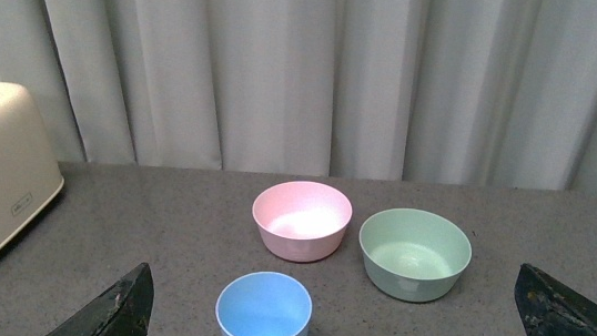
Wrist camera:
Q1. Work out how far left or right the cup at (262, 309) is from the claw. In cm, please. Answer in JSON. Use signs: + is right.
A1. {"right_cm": -3.3}

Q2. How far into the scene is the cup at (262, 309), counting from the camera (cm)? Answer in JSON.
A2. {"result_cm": 40.2}

